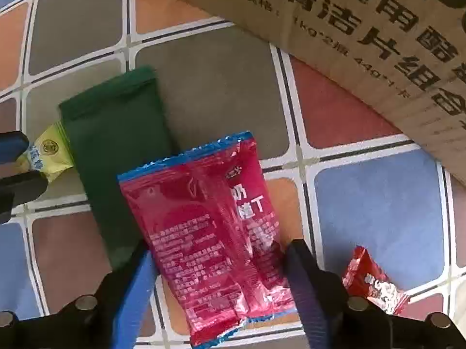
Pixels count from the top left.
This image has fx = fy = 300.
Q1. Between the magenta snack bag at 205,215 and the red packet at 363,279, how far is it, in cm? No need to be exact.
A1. 7

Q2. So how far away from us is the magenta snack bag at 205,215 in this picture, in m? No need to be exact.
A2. 0.11

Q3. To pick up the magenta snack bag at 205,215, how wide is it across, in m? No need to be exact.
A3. 0.05

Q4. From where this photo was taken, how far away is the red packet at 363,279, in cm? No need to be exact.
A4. 11

